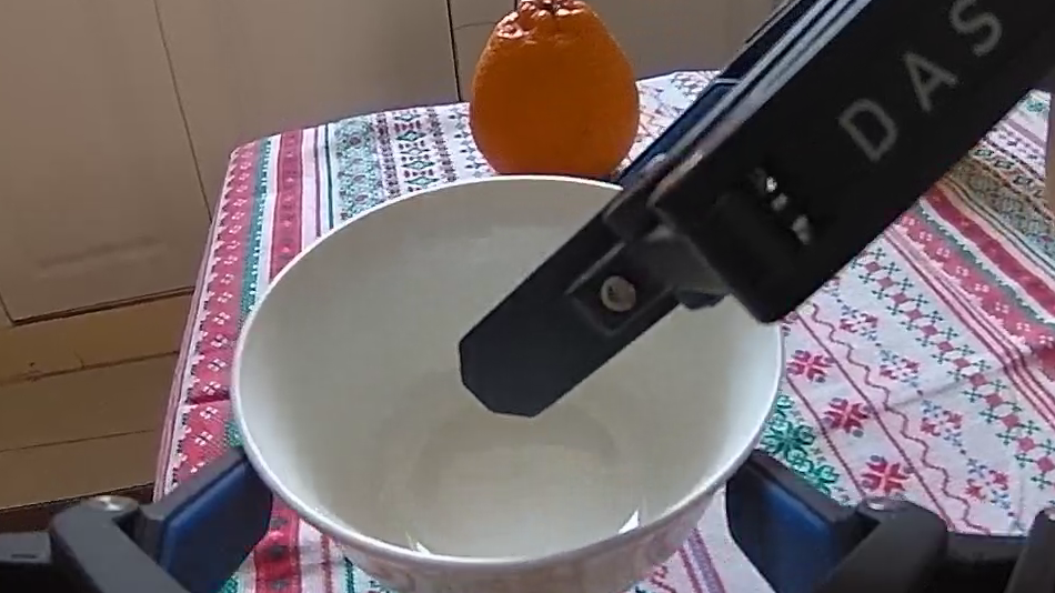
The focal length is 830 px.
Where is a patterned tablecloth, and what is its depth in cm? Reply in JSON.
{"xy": [956, 338], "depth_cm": 28.5}
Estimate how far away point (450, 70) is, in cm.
107.9
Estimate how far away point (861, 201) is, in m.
0.08
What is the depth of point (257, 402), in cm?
14.7
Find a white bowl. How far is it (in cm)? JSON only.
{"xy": [474, 486], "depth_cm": 17.8}
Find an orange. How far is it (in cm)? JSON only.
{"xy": [553, 99], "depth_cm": 36.5}
